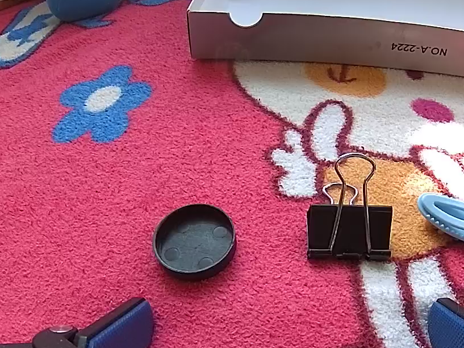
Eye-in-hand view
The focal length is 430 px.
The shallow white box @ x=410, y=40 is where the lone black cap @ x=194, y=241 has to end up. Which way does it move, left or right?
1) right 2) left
1
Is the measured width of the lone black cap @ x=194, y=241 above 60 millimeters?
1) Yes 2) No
2
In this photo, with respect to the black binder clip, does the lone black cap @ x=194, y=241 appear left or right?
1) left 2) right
1
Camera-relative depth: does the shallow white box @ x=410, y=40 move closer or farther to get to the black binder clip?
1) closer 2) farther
1
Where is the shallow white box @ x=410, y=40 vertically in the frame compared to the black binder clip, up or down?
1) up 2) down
1
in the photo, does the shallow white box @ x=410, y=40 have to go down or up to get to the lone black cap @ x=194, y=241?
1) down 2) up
1
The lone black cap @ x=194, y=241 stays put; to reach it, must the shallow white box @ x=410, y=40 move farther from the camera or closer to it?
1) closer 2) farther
1
